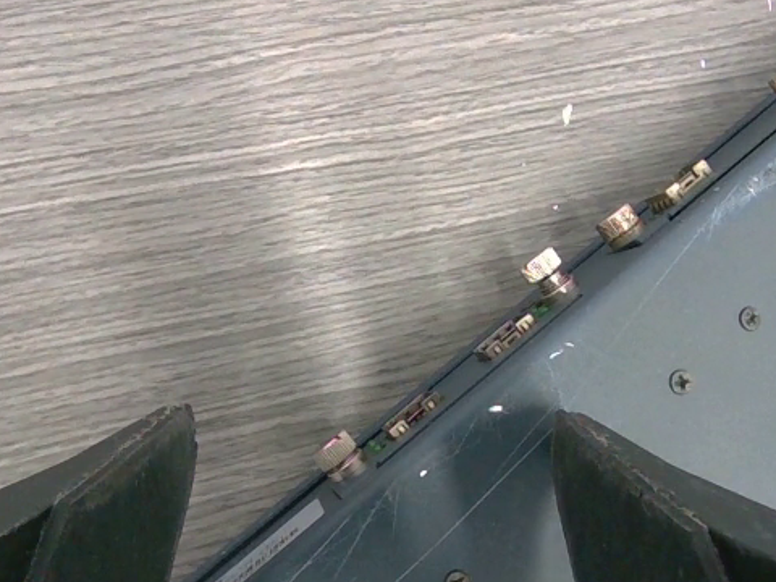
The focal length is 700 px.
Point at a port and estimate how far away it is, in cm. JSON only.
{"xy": [400, 425], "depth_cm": 16.4}
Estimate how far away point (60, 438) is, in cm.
17.6
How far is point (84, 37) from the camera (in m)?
0.181
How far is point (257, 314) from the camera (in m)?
0.186
